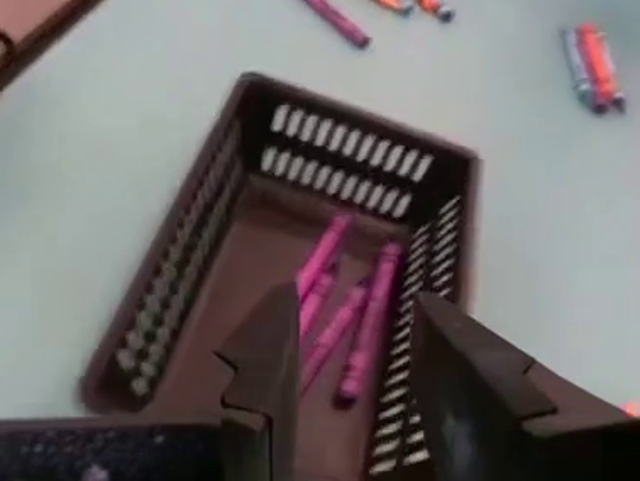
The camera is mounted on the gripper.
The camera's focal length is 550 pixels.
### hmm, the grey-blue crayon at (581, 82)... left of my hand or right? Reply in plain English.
To line up with the grey-blue crayon at (581, 82), the gripper must shift right.

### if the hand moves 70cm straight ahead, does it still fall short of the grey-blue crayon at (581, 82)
No

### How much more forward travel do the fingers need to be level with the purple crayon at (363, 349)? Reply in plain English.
Moving straight along its axis, the tool tip reaches the level of the purple crayon at (363, 349) after 10.0cm.

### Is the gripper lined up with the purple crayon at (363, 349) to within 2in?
No

